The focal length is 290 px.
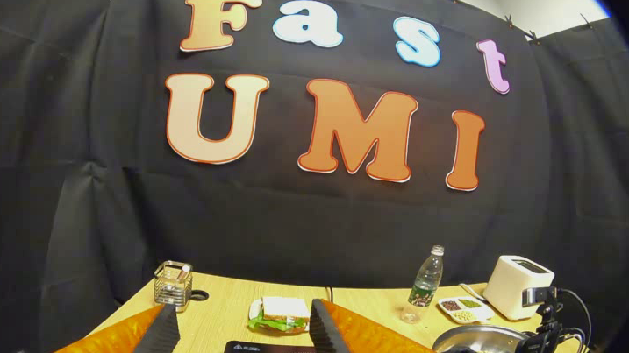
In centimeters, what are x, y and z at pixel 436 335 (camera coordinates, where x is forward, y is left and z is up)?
(48.9, -30.4, -38.6)

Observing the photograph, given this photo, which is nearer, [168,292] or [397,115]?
[168,292]

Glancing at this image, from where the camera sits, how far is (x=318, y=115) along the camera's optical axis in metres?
0.801

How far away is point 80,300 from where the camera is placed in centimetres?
54.7

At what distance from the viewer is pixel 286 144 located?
79.0 centimetres

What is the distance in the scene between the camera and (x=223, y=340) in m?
0.393

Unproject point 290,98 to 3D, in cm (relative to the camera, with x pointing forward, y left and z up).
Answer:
(79.6, 6.1, 26.0)

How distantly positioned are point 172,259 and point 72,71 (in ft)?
2.534

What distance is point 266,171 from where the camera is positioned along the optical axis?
781 mm

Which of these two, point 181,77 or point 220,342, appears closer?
point 220,342

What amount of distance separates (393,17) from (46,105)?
1192mm

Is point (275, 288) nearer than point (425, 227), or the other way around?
point (275, 288)

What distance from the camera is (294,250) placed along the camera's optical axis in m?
0.792

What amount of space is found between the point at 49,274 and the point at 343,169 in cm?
91.0

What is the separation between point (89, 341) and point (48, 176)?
2.468 feet

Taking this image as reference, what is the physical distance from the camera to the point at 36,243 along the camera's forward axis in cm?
42.7

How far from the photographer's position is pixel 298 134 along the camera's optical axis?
0.795 meters
